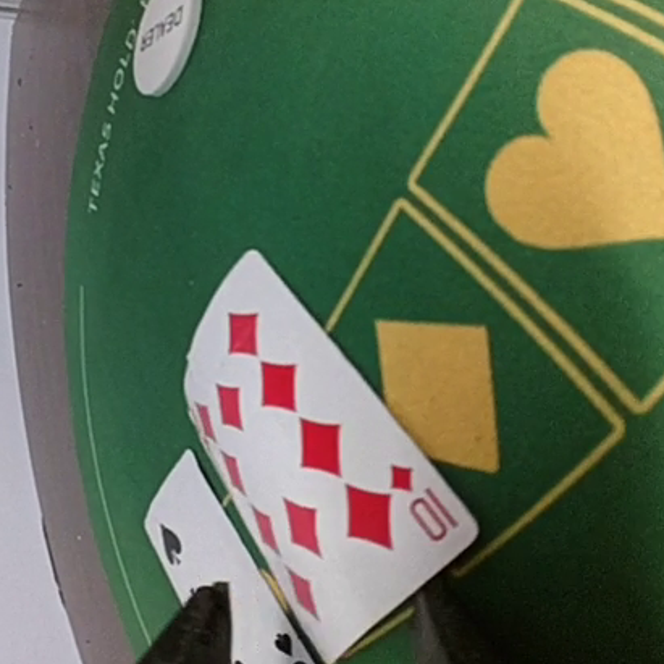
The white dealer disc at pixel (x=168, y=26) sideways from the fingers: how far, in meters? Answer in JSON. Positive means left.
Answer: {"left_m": 0.054}
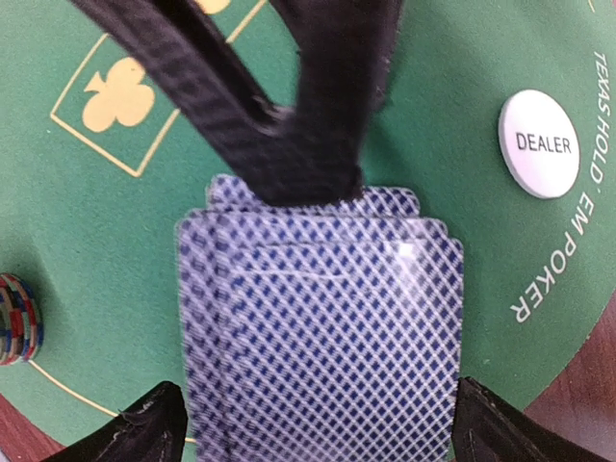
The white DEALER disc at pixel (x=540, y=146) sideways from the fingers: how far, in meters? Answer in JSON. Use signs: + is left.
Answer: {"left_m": -0.093}
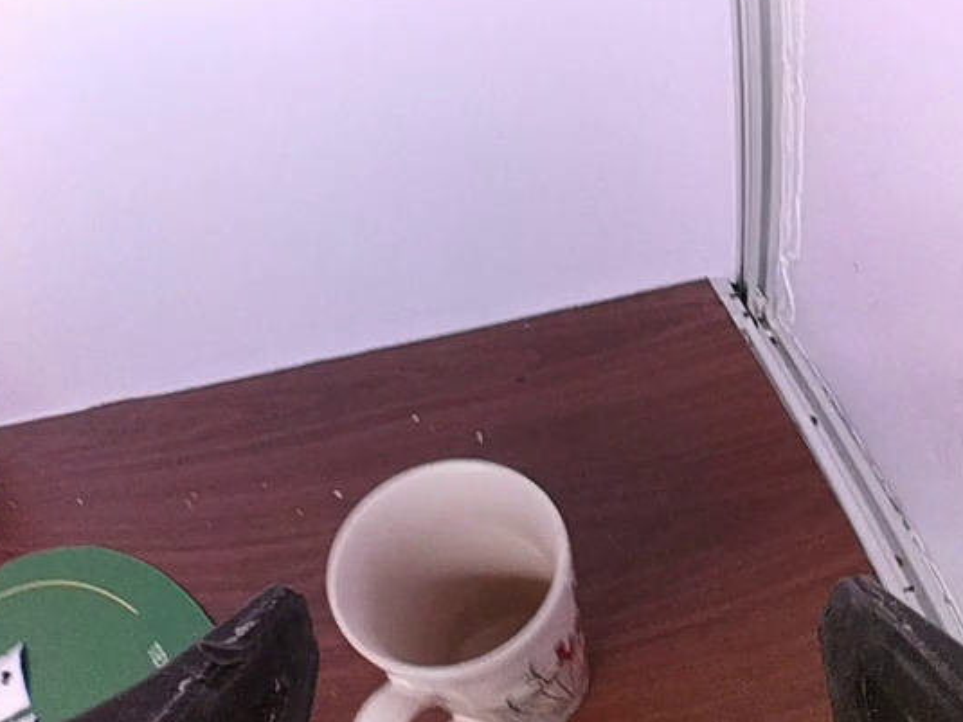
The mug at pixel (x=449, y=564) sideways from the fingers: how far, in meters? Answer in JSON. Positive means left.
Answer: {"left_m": 0.053}
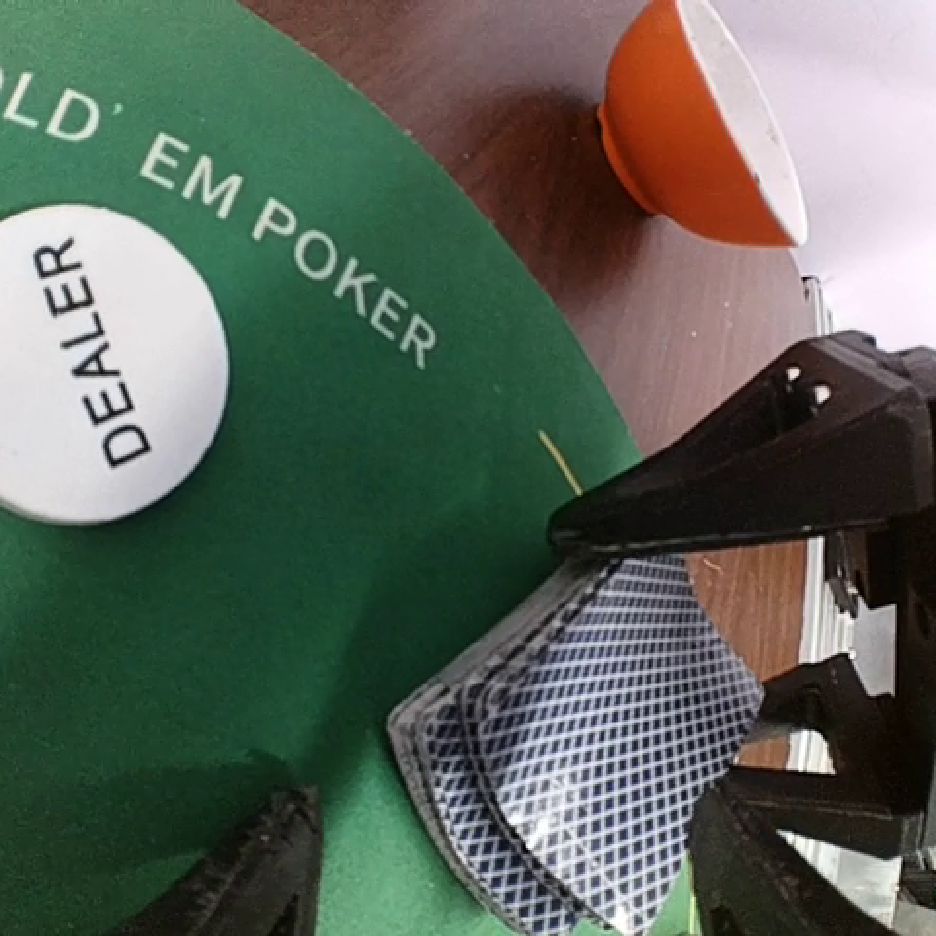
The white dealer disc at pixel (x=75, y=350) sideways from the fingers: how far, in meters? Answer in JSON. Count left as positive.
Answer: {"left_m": 0.060}
